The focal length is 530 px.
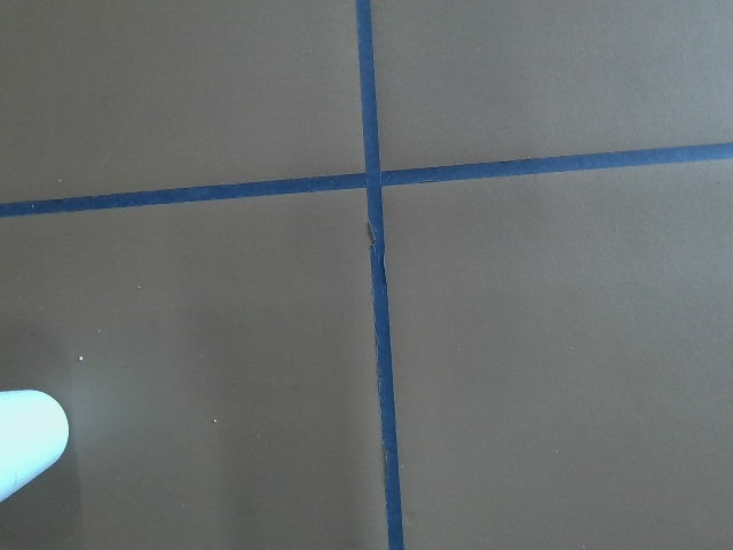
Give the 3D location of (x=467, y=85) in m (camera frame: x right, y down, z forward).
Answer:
(0.067, -0.126, 0.355)

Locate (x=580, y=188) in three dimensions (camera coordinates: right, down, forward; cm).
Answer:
(13.9, -5.6, 34.8)

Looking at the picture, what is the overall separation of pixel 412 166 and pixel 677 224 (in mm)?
176

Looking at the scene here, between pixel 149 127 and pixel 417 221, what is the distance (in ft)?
0.655

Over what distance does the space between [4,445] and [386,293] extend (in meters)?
0.243

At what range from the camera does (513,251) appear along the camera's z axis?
351 millimetres

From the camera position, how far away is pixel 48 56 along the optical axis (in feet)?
1.247

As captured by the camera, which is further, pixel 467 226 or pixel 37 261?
pixel 37 261

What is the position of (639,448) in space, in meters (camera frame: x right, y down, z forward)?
(0.176, 0.114, 0.343)

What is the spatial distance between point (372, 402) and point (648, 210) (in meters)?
0.221

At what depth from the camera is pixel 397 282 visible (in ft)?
1.171

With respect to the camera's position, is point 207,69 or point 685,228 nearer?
point 685,228

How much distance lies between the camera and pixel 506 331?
0.351 m

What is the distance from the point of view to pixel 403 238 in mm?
357

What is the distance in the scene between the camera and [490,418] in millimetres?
351

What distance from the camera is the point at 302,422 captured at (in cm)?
36.1

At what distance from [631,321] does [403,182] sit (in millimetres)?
175

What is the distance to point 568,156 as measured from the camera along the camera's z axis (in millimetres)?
349

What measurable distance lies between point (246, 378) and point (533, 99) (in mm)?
270

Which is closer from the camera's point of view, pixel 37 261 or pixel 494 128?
pixel 494 128

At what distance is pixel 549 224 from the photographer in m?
0.349
